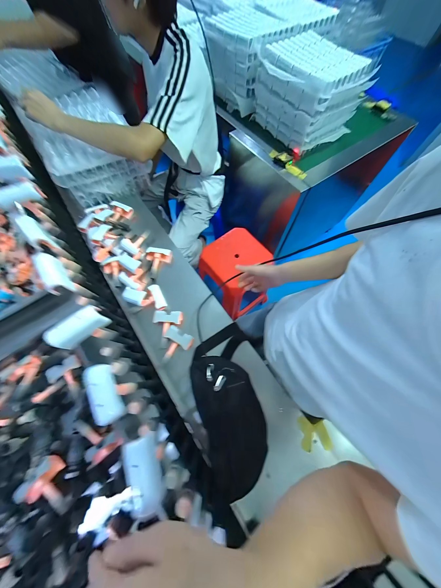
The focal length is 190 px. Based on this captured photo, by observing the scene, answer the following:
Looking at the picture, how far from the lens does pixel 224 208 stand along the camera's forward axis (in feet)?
4.489

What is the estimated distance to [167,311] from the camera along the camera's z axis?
0.581 meters

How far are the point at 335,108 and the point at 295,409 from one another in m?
1.132

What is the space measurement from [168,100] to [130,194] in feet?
1.066

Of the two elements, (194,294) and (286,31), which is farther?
(286,31)

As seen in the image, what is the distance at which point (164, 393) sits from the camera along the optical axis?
1.565ft

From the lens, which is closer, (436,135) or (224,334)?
(224,334)

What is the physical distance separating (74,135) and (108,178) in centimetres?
13.1

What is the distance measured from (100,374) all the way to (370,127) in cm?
152.4

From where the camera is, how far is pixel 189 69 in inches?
22.68

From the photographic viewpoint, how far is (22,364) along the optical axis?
1.651 ft

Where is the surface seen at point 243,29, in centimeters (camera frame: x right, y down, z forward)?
(9.8, -113.4, 82.5)

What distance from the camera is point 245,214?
1.432 meters

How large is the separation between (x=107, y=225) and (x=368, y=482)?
2.809 feet

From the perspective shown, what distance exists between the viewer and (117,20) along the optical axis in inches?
21.66

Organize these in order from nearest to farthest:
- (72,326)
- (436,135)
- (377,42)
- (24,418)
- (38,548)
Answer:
1. (72,326)
2. (38,548)
3. (24,418)
4. (377,42)
5. (436,135)

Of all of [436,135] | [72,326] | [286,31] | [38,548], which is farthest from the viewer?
[436,135]

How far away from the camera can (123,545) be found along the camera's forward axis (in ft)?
0.609

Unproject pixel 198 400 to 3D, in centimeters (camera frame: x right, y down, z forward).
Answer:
(-5.3, 25.3, 45.6)

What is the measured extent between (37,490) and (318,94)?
1.387 metres

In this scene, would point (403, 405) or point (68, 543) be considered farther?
point (68, 543)

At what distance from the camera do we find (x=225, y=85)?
92.8 centimetres

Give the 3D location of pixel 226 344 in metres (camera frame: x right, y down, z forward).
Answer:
(0.016, 0.140, 0.535)
